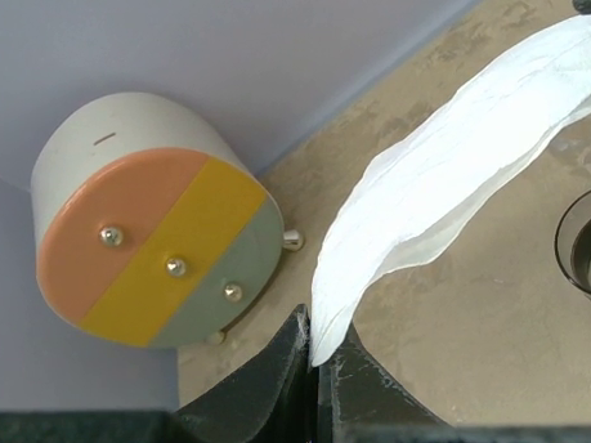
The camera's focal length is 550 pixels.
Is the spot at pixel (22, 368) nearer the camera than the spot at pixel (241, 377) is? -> no
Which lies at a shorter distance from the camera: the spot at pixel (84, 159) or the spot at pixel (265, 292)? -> the spot at pixel (84, 159)
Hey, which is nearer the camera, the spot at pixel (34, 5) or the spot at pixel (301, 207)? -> the spot at pixel (34, 5)
